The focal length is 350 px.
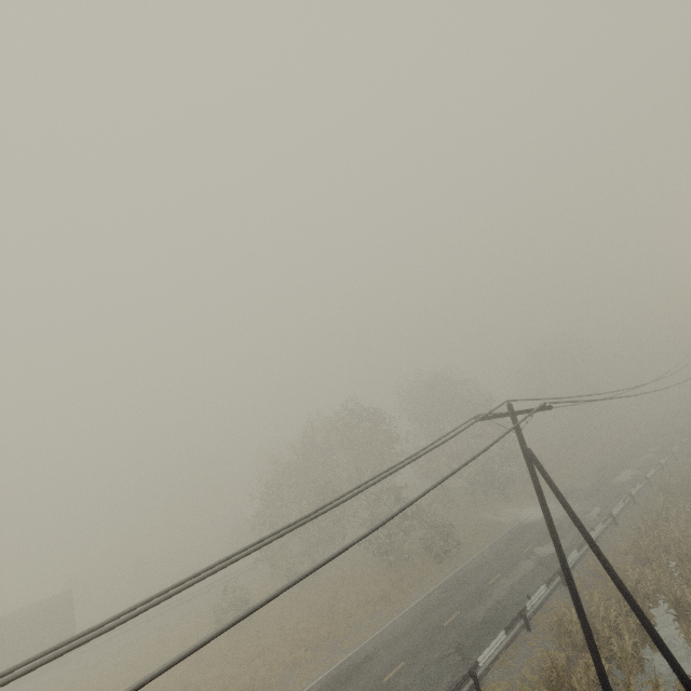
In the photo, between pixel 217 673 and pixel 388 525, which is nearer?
pixel 217 673

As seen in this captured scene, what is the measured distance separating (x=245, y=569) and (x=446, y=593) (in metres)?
25.4

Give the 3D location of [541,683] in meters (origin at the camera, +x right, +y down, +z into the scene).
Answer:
(8.37, 14.46, 14.76)

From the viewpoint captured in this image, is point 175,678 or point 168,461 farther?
point 168,461

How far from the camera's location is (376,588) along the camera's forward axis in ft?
91.1

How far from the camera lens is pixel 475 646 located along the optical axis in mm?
18391

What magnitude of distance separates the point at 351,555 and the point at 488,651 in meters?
20.6

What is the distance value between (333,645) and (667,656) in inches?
759

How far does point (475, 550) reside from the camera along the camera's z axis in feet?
98.5

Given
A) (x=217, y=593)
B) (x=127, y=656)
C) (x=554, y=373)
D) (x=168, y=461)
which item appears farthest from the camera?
(x=168, y=461)

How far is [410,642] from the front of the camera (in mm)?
19906

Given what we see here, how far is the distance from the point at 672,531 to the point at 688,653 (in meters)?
10.0

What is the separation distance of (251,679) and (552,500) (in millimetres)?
32043

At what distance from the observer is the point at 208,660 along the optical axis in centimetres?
2362

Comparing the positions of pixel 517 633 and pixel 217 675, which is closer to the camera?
pixel 517 633

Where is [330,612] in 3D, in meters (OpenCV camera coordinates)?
(-1.10, 20.21, 26.12)

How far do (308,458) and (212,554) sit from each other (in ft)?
101

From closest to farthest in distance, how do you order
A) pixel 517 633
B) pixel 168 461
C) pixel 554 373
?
pixel 517 633, pixel 554 373, pixel 168 461

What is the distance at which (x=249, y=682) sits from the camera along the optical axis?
20484 millimetres

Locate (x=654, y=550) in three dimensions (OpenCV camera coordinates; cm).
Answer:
(1950, 1290, 2178)
